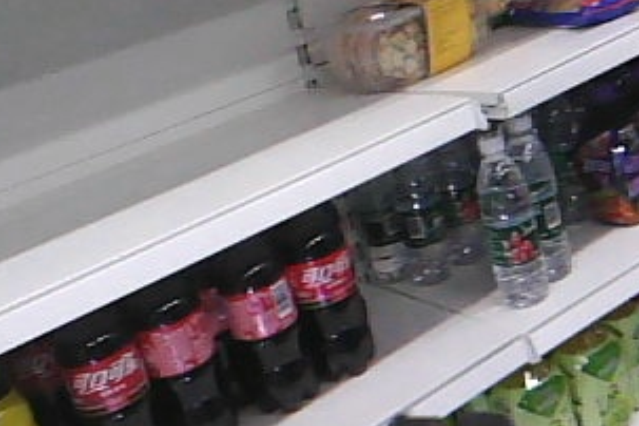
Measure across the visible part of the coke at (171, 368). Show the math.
True size ≈ 6.9 cm
Endpoints: (148, 374), (213, 358)
Apparent size = √((213 - 148)² + (374 - 358)²) = 67 px
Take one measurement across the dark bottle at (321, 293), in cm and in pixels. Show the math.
True size ≈ 7.3 cm
Endpoints: (296, 300), (357, 285)
Apparent size = √((357 - 296)² + (300 - 285)²) = 63 px
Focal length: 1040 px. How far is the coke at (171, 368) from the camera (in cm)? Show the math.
Depth = focal length · true size / apparent size = 1040 · 6.9 / 67 = 107.1 cm
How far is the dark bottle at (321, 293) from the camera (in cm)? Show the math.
Depth = focal length · true size / apparent size = 1040 · 7.3 / 63 = 120.5 cm
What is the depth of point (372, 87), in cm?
125.4
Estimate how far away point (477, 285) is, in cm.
138.8
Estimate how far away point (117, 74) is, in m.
1.22
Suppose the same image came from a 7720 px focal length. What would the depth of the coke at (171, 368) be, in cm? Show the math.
Depth = focal length · true size / apparent size = 7720 · 6.9 / 67 = 795.0 cm
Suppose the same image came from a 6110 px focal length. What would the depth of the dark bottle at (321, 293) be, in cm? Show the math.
Depth = focal length · true size / apparent size = 6110 · 7.3 / 63 = 708.0 cm
